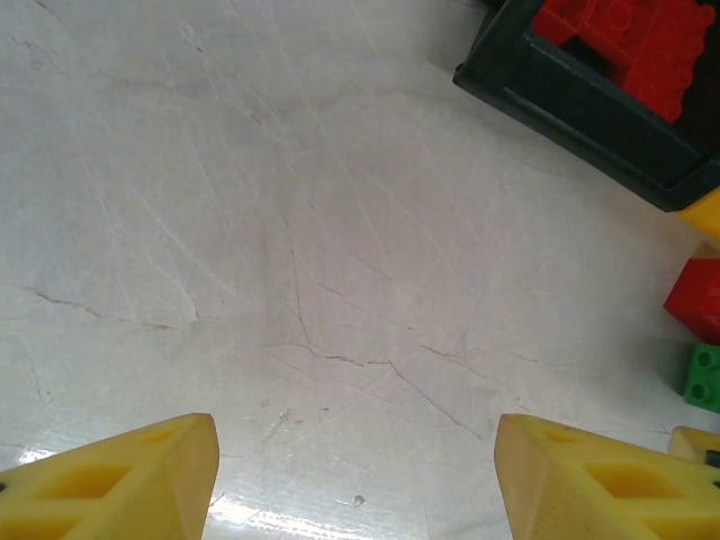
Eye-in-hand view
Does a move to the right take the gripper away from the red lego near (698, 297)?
No.
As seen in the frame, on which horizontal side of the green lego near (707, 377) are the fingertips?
Left.
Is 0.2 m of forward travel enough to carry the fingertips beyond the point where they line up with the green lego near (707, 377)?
Yes.
